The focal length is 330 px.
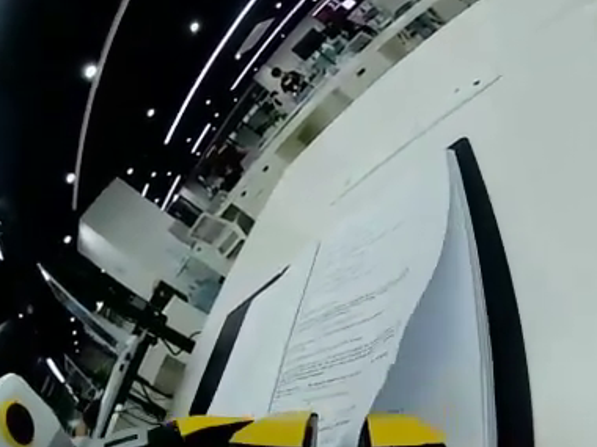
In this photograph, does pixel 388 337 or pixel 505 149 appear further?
pixel 505 149

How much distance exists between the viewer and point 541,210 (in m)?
0.153

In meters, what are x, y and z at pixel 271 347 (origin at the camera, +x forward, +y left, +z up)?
(0.324, 0.030, -0.126)

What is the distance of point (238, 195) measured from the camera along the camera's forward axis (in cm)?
306.1

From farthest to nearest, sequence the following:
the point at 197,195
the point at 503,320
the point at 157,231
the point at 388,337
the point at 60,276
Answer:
1. the point at 197,195
2. the point at 157,231
3. the point at 60,276
4. the point at 388,337
5. the point at 503,320

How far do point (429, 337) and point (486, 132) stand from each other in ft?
0.653

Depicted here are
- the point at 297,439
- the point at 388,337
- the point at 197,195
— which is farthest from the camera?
the point at 197,195

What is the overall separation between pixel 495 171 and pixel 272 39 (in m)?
6.229

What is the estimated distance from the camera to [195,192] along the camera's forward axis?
211.76 inches

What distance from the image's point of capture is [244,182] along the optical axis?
10.232 feet

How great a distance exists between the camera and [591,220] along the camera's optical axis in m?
0.118

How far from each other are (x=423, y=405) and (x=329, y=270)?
0.197 m

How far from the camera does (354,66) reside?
6.899ft

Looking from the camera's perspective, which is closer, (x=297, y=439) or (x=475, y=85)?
(x=297, y=439)

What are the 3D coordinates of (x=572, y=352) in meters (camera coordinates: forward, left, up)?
(0.092, -0.110, -0.048)

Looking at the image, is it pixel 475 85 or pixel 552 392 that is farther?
pixel 475 85

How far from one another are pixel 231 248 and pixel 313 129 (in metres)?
1.503

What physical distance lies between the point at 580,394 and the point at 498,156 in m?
0.190

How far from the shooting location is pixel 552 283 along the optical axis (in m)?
0.121

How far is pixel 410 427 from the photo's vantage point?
8.4 centimetres

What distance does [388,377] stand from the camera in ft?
0.529

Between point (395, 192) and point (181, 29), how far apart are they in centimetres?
459.8

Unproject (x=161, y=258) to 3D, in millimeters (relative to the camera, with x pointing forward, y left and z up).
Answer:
(4329, 1916, -428)
